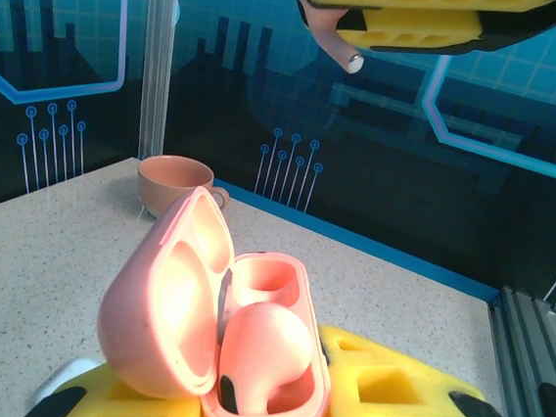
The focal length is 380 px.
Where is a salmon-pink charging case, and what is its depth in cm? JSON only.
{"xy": [161, 312], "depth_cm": 5.2}
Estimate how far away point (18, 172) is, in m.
0.580
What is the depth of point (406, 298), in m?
0.558
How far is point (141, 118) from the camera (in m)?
0.792
